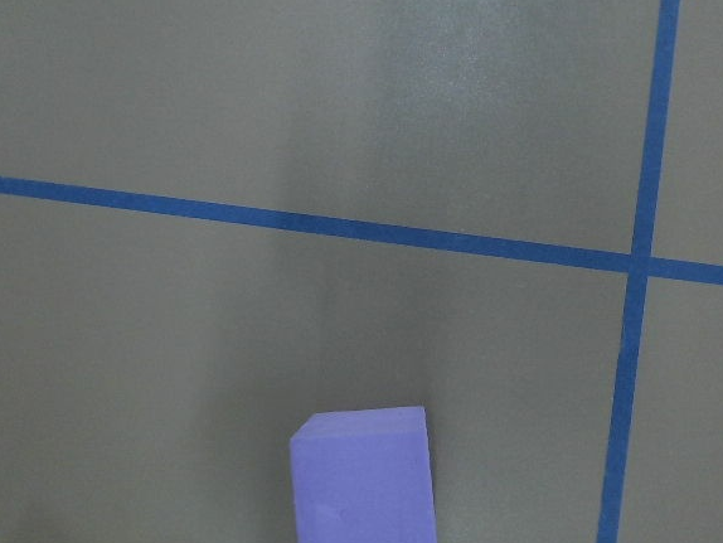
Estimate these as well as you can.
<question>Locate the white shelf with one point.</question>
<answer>Not in this picture.</answer>
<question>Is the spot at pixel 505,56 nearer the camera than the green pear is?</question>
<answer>No green pear in view.</answer>
